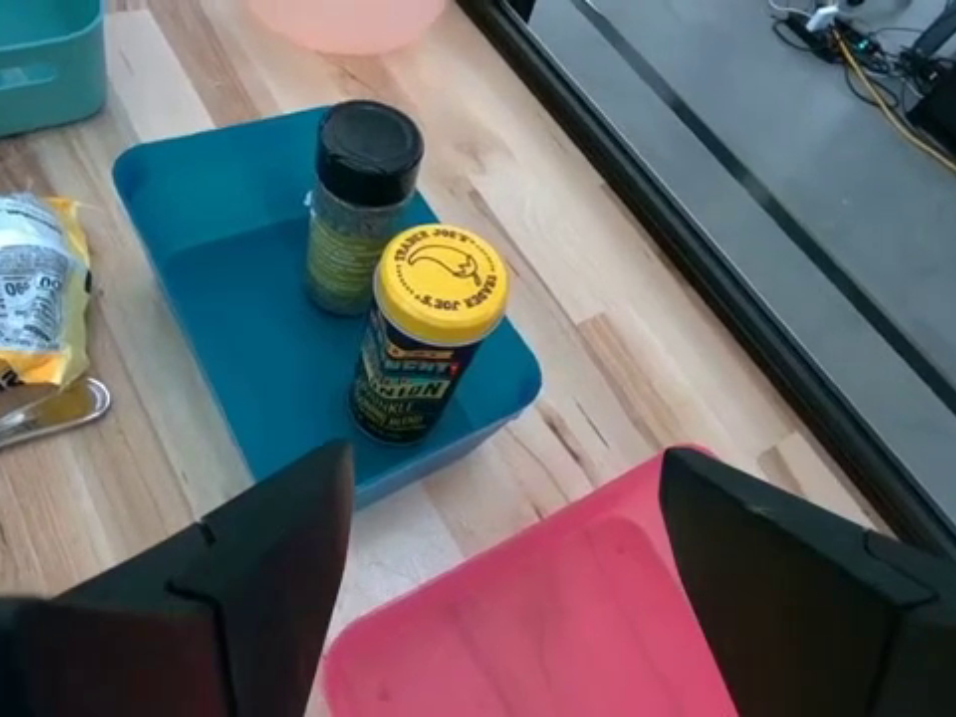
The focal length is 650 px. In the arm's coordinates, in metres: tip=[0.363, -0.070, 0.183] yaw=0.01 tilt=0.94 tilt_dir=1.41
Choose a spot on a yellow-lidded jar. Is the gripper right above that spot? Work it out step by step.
Yellow-lidded jar: pixel (439, 309)
Going straight down, the gripper lands at: (375, 647)
Error right in the picture ≈ 0.003 m
Error up in the picture ≈ 0.095 m
Picture right, in the arm's axes = (cos(yaw), sin(yaw)) = (cos(0.01), sin(0.01)) = (1.000, 0.010)
Picture up, in the arm's axes = (-sin(yaw), cos(yaw)) = (-0.010, 1.000)
Move = error right · picture right + error up · picture up = 0.003 · (1.000, 0.010) + 0.095 · (-0.010, 1.000) = (0.002, 0.095) m
Target = tip + move = (0.363, -0.070) + (0.002, 0.095) = (0.365, 0.025) m
Distance to move = √(0.002² + 0.095²) = 0.095 m
Lined up (within 0.02 m)? 0.095 ≥ 0.02, so no
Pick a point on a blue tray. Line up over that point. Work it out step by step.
Blue tray: pixel (214, 186)
Going straight down, the gripper lands at: (375, 647)
Error right in the picture ≈ -0.099 m
Error up in the picture ≈ 0.207 m
Picture right, in the arm's axes = (cos(yaw), sin(yaw)) = (cos(0.01), sin(0.01)) = (1.000, 0.010)
Picture up, in the arm's axes = (-sin(yaw), cos(yaw)) = (-0.010, 1.000)
Move = error right · picture right + error up · picture up = -0.099 · (1.000, 0.010) + 0.207 · (-0.010, 1.000) = (-0.101, 0.206) m
Target = tip + move = (0.363, -0.070) + (-0.101, 0.206) = (0.262, 0.136) m
Distance to move = √((-0.101)² + 0.206²) = 0.229 m
Lined up before moving (within 0.02 m)? 0.229 ≥ 0.02, so no
